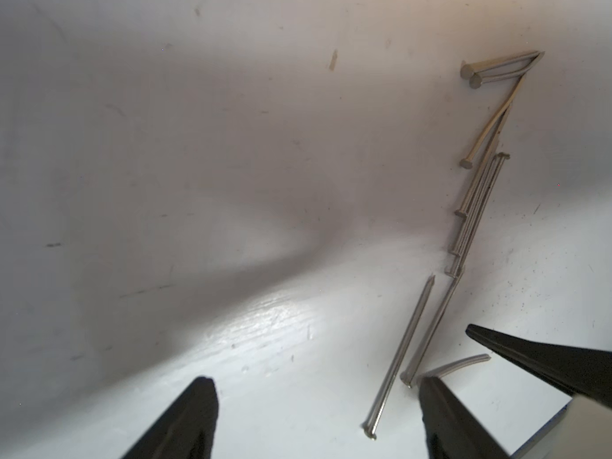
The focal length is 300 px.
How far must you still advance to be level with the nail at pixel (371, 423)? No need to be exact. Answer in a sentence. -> The remaining forward travel before the fingers are even with the nail at pixel (371, 423) is 4 cm.
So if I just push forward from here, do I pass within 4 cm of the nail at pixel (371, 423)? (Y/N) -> N
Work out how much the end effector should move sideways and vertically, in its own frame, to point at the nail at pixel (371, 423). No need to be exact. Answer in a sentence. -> To line the gripper up with the nail at pixel (371, 423) in its own frame, it should move 3 cm right and 8 cm down.
